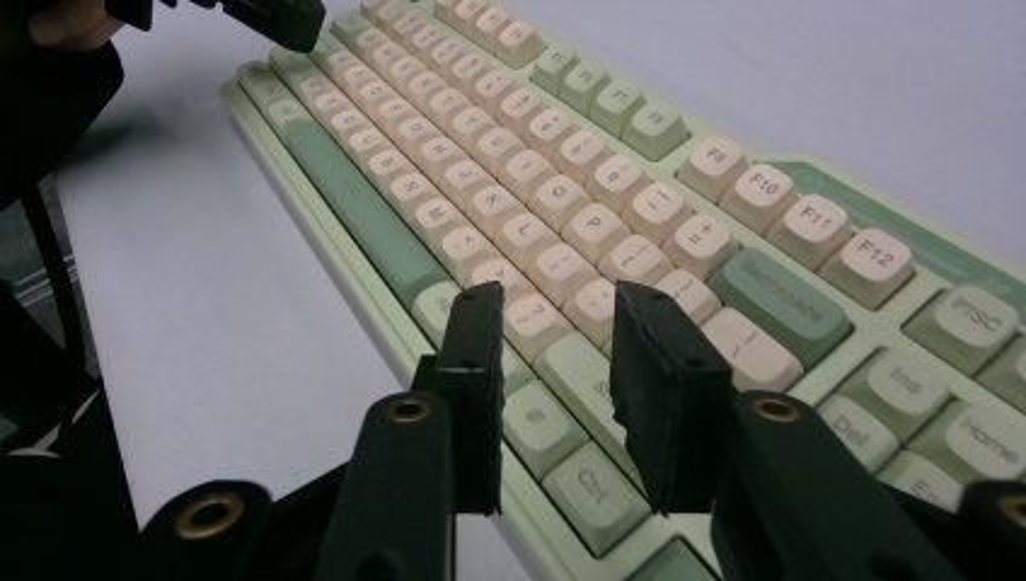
[request] To move the view from the enter key near x=753, y=284 over to the green spacebar, should the camera pan right or left? Answer in JSON.
[reply] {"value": "left"}
[request] If an outpainting tool extended the scene outward past the green spacebar, away from the enter key near x=753, y=284, which border would grow, left or right? Answer in JSON.
[reply] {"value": "left"}
